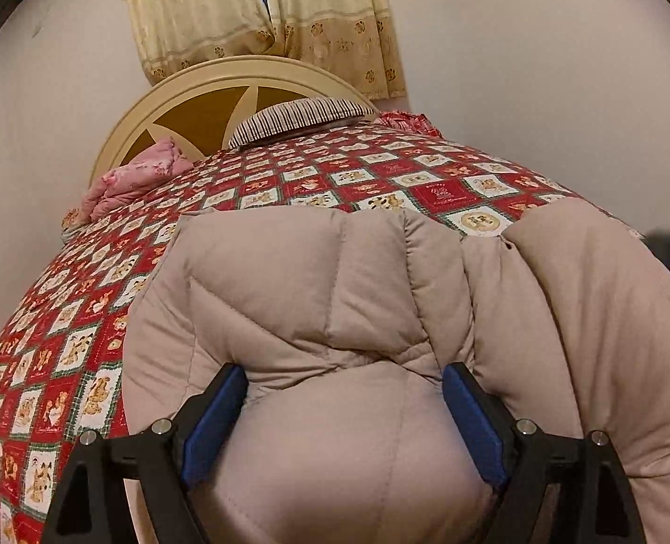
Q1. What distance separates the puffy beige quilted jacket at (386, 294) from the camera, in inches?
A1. 4.2 in

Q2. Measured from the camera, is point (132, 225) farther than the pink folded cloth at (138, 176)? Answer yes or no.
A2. No

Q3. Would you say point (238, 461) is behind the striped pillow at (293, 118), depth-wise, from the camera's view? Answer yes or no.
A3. No

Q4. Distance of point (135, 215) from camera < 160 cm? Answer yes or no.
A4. Yes

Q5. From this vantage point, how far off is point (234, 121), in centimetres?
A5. 126.9 cm

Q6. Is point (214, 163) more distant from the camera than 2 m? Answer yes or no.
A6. No

